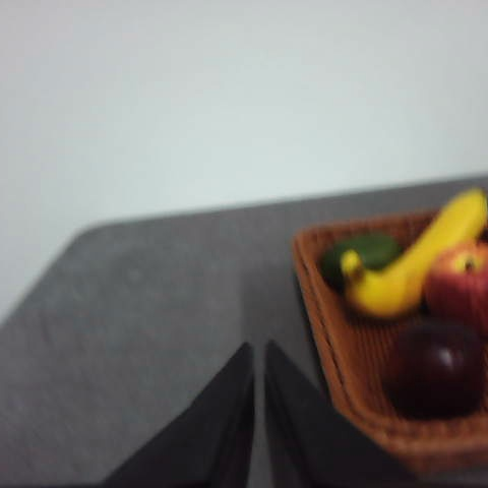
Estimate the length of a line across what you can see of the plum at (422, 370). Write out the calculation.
Real size: about 6.4 cm
Edge pixels: (383, 370), (483, 370)
Size in pixels = 483 - 383 = 100 px
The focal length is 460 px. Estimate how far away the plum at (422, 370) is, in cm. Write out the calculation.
Distance from the camera = focal length * real size / size in pixels = 460 * 6.4 / 100 = 29.4 cm
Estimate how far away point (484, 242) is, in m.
0.435
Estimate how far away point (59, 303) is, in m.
0.531
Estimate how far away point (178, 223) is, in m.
0.729
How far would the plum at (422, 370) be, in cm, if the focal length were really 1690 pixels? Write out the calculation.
Distance from the camera = focal length * real size / size in pixels = 1690 * 6.4 / 100 = 108.2 cm
